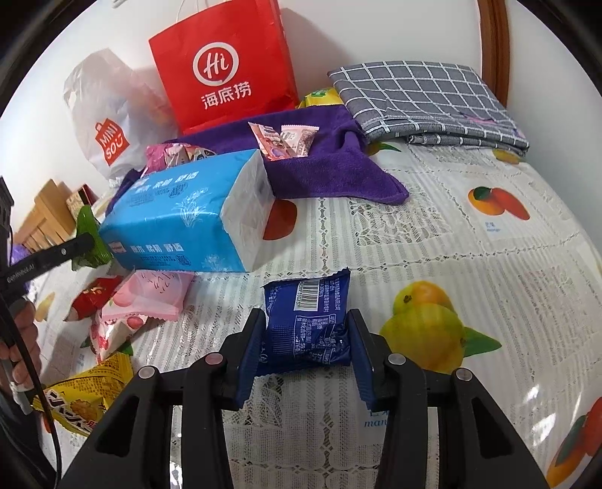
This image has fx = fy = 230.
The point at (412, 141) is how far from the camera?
~25.9 centimetres.
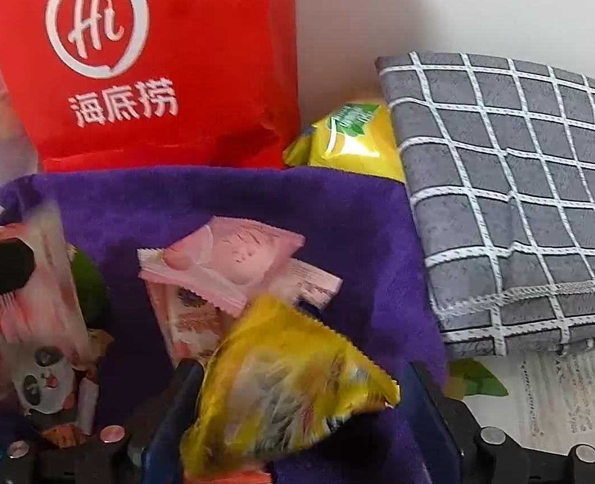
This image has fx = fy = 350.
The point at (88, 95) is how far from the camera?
~20.4 centimetres.
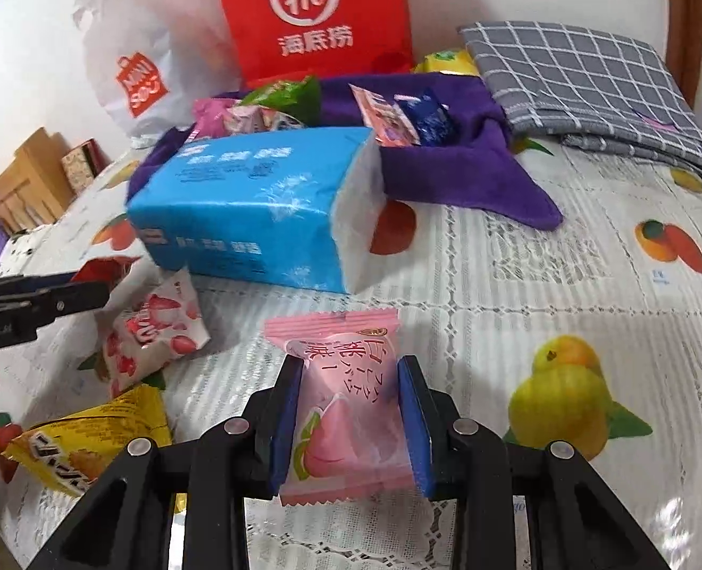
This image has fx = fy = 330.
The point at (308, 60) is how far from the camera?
~34.5 centimetres.
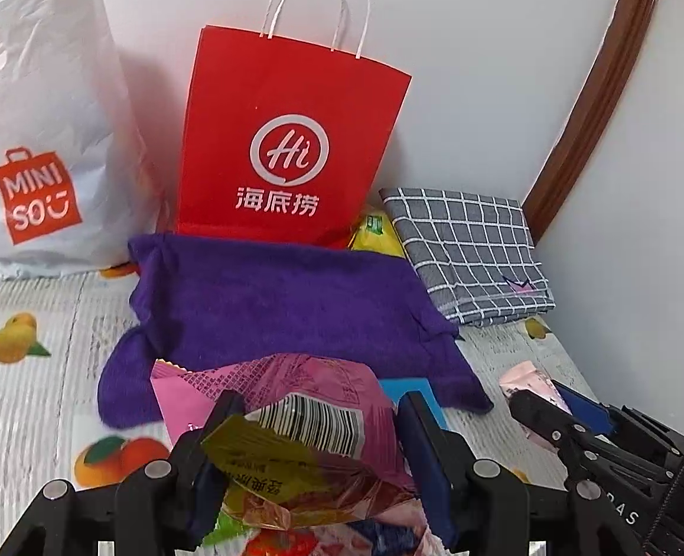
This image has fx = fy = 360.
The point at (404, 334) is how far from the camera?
~43.3 centimetres.
